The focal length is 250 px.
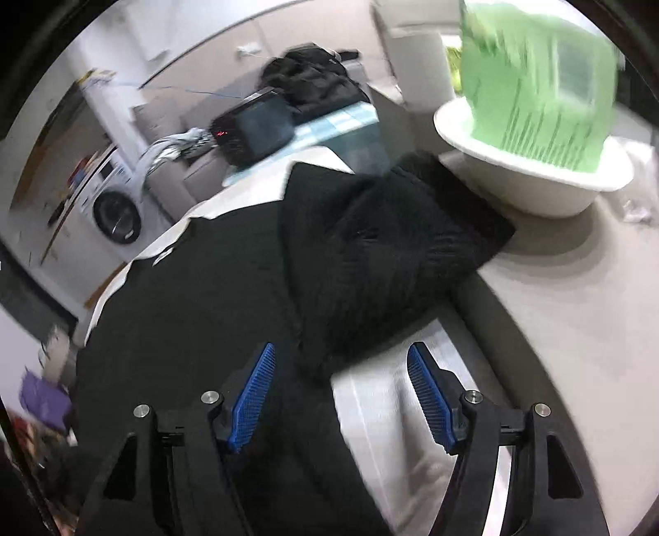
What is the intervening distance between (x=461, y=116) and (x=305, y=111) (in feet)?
3.217

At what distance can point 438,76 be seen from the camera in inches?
10.23

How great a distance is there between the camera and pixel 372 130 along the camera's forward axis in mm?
706

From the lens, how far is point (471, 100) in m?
0.112

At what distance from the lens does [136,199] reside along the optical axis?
1349 mm

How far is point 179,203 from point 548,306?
174.5cm

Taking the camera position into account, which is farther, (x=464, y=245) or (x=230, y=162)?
(x=230, y=162)

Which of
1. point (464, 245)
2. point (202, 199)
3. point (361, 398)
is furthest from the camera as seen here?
point (202, 199)

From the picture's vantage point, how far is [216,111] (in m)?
1.567

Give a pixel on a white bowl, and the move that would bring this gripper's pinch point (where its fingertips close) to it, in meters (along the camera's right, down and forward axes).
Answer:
[535,181], offset (0.090, -0.083, -0.045)

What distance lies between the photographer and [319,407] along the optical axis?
14.5cm

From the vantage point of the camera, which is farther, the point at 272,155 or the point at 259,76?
the point at 259,76

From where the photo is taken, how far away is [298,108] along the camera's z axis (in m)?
0.869

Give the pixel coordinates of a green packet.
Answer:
[535,83]

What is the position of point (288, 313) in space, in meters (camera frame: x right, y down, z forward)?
(-0.039, 0.024, 0.191)

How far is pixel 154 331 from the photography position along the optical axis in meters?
0.246

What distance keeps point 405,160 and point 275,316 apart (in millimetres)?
153

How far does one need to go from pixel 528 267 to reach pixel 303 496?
179 millimetres

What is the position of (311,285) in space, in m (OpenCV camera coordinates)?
(-0.019, 0.002, 0.169)
